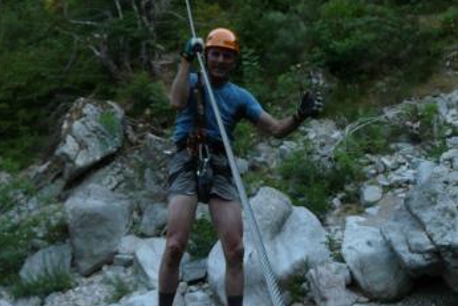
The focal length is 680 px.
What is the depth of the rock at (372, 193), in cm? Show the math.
Opposite edges: (360, 195), (382, 195)
Physical size ≈ 26.2 cm
Size in the image = 382 - 360 = 22 px
Depth = focal length · physical size / size in the image = 680 · 26.2 / 22 = 809.8 cm
